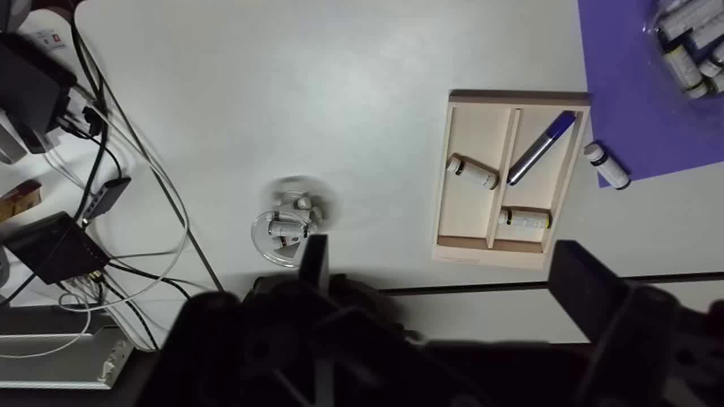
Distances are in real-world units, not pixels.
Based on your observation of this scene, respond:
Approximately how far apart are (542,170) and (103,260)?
878 millimetres

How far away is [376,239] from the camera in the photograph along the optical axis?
753mm

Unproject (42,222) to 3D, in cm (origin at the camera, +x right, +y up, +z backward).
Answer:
(-65.8, -3.5, -85.0)

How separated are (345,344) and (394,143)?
0.567 m

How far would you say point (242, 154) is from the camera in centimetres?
69.2

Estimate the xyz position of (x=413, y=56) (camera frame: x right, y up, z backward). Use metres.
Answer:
(0.067, 0.202, -0.559)

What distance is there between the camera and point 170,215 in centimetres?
79.7

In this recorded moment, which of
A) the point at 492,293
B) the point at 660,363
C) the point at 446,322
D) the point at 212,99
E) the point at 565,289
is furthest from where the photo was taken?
the point at 446,322

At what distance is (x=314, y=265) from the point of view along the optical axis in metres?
0.131

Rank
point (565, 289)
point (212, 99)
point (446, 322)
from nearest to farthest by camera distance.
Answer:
1. point (565, 289)
2. point (212, 99)
3. point (446, 322)

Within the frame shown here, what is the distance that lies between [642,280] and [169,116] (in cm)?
83.6

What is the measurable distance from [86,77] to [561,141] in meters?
0.730

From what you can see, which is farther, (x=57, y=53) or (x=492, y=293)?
(x=492, y=293)

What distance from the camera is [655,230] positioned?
0.650m

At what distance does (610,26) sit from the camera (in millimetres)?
502

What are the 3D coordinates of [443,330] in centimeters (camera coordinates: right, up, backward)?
(16.2, -25.9, -85.5)

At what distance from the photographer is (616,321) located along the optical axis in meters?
0.097

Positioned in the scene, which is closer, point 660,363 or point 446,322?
point 660,363

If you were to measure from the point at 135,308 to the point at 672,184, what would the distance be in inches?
43.10

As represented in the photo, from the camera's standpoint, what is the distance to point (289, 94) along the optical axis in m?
0.619

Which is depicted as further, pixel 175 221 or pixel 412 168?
pixel 175 221

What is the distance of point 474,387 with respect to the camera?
0.241 ft

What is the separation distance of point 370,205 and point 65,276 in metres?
0.706
